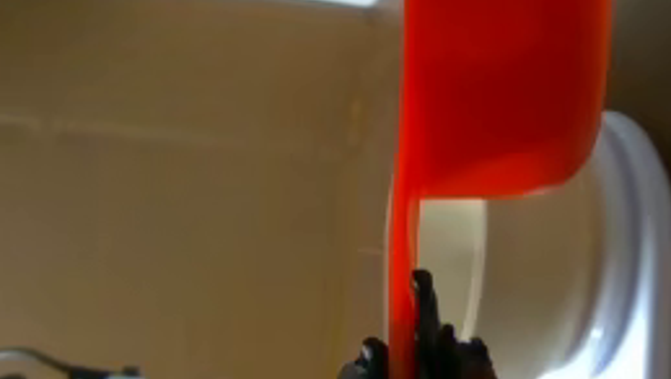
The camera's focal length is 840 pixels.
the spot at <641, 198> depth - 38 centimetres
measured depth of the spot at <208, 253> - 118 centimetres
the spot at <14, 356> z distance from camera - 115 centimetres
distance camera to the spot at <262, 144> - 119 centimetres
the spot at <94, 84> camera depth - 116 centimetres
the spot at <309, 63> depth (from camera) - 120 centimetres
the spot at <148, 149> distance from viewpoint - 117 centimetres
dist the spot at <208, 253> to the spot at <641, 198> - 86 centimetres
